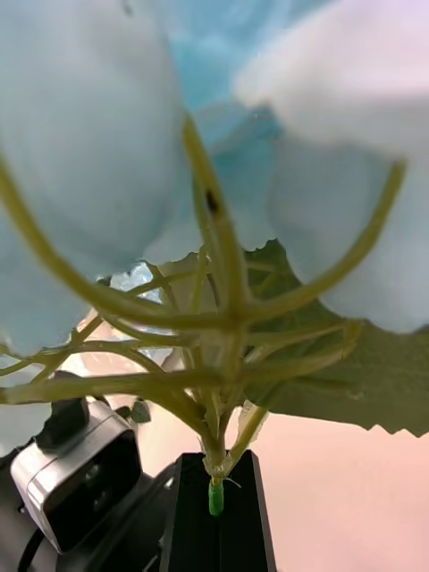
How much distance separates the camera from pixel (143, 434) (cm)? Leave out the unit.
58.3
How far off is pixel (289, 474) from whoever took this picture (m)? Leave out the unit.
0.377
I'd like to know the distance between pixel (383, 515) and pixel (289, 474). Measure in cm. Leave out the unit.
10.0
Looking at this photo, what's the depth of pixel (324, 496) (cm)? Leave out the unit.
34.2
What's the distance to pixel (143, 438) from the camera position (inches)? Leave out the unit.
22.8
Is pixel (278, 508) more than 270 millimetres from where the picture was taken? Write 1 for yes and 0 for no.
1
